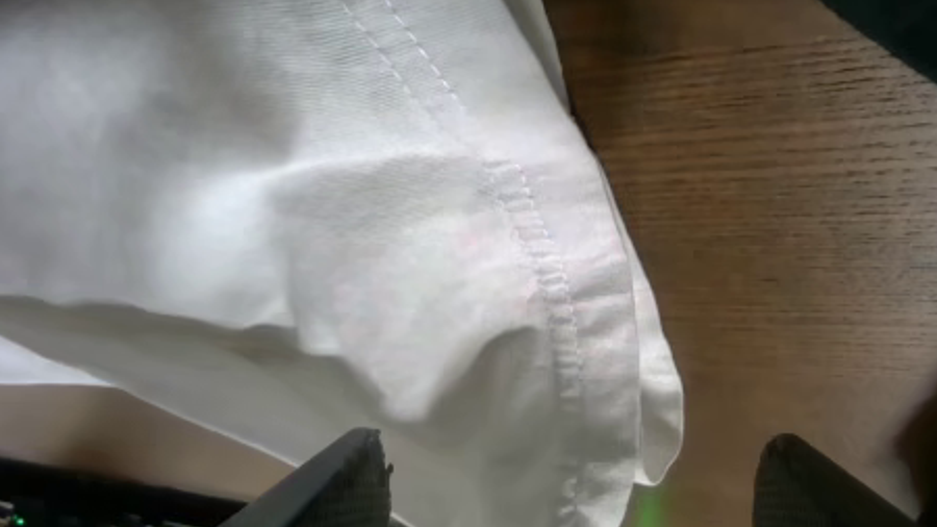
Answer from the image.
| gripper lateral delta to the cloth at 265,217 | left 6.3 centimeters |
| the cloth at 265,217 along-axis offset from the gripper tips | 5.3 centimeters |
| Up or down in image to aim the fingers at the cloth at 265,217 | up |
